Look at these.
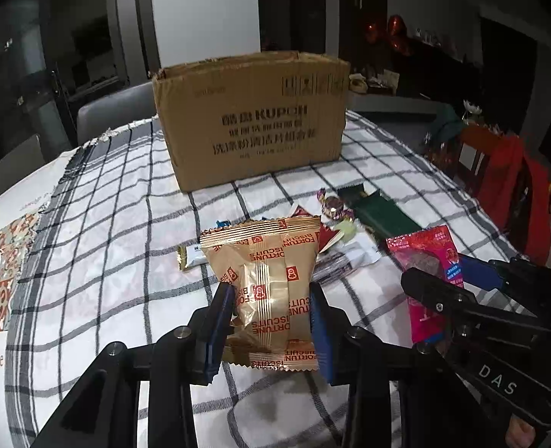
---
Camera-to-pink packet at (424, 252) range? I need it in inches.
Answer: ~5.5 inches
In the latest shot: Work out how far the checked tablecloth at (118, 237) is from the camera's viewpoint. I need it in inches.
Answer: ~9.4 inches
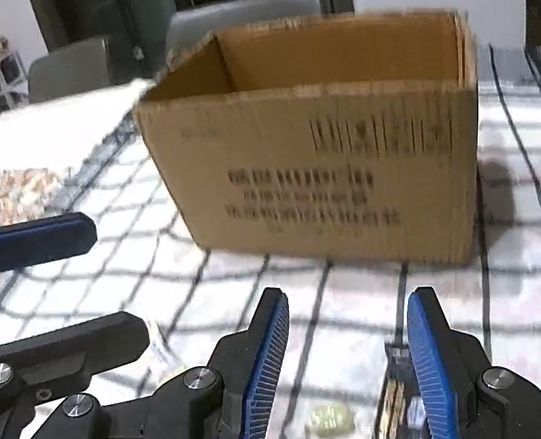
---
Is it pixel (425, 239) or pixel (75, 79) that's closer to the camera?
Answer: pixel (425, 239)
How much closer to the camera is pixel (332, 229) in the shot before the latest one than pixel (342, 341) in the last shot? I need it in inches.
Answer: 1.7 inches
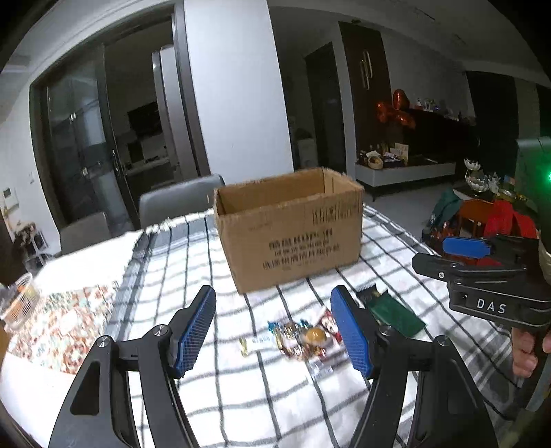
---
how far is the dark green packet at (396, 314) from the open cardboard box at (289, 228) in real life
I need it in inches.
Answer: ~7.9 inches
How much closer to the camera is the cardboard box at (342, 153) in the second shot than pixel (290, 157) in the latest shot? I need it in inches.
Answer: 47.9 inches
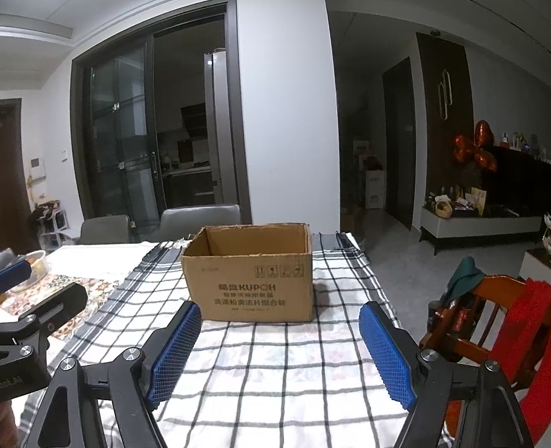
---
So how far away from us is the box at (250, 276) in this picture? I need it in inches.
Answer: ~16.2 inches
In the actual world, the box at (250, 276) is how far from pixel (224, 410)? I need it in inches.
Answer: ~8.9 inches
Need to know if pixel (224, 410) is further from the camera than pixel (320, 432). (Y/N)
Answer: Y
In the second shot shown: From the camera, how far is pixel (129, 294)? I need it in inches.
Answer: ~14.4 inches
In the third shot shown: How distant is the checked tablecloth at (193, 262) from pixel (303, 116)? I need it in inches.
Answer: ~140.2 inches
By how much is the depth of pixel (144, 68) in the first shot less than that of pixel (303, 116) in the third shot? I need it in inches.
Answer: 87.8 inches
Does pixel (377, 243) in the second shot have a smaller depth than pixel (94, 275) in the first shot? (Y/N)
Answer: N
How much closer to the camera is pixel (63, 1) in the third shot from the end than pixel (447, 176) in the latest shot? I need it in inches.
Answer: 14.4 inches
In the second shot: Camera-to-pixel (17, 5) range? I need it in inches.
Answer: ~67.0 inches
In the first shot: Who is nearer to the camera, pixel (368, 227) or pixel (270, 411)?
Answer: pixel (270, 411)
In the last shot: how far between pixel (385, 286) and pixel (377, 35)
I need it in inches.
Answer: ~113.4 inches
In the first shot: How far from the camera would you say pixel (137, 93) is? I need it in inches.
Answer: ~21.7 inches
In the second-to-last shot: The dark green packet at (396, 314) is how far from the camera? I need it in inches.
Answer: ~9.6 inches
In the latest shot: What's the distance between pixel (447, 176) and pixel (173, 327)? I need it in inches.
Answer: ~110.4 inches
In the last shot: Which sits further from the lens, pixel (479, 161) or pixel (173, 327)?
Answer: pixel (479, 161)
